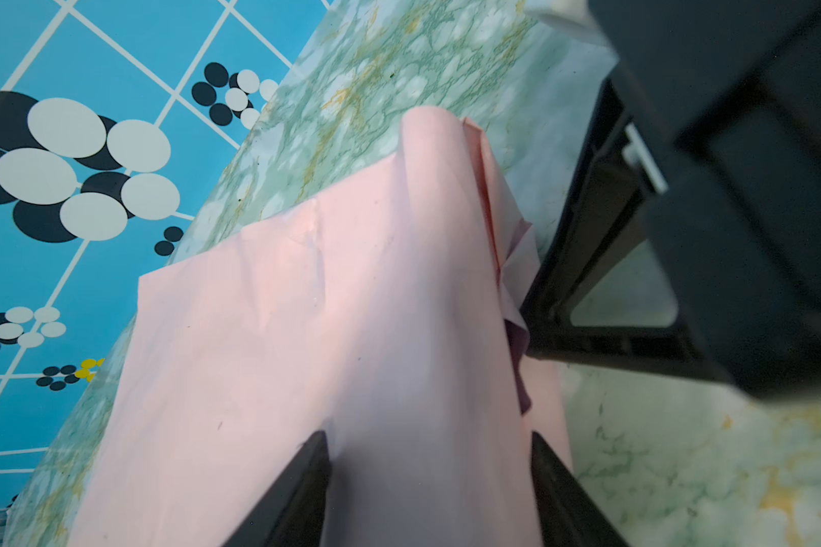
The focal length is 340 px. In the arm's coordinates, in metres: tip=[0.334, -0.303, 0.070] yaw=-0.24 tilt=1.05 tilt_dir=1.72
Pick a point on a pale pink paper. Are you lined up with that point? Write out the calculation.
Pale pink paper: pixel (333, 321)
Going straight down, the gripper lands at: (420, 451)
Offset right in the picture ≈ -0.024 m
Offset up in the picture ≈ 0.035 m
Picture right, in the arm's axes = (cos(yaw), sin(yaw)) = (cos(-0.24), sin(-0.24)) = (0.971, -0.238)
Picture up, in the arm's axes = (-sin(yaw), cos(yaw)) = (0.238, 0.971)
Move = offset right * picture right + offset up * picture up = -0.024 * (0.971, -0.238) + 0.035 * (0.238, 0.971) = (-0.015, 0.040) m
Goal = tip + move = (0.334, -0.303) + (-0.015, 0.040) = (0.319, -0.263) m
Length of the move = sqrt((-0.015)^2 + 0.040^2) = 0.043 m
Lined up (within 0.02 m)? 0.043 >= 0.02, so no
